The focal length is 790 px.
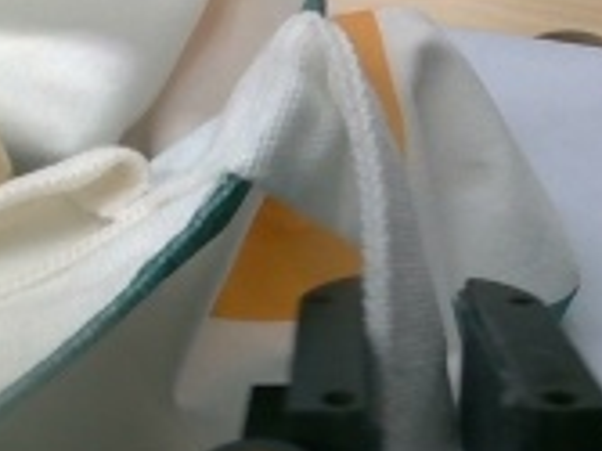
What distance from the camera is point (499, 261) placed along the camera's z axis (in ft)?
0.689

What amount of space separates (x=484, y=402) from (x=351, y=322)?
1.8 cm

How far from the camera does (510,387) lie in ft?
0.250

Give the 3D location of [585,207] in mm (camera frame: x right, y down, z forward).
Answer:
(99, -6, 267)

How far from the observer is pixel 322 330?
3.56 inches

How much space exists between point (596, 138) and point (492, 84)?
2.14 inches

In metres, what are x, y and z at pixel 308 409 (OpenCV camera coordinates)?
(0.001, 0.018, 0.075)

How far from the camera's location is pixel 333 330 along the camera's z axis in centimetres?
9.0

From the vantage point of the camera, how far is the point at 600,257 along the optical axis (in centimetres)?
25.1

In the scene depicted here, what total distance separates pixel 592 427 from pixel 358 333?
0.029 metres

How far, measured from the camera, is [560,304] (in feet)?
0.710

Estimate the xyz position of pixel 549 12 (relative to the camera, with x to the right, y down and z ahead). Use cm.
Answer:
(12.3, -10.4, 38.9)

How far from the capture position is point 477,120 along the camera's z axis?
226 mm

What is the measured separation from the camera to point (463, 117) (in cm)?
22.5

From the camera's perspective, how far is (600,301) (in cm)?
23.9
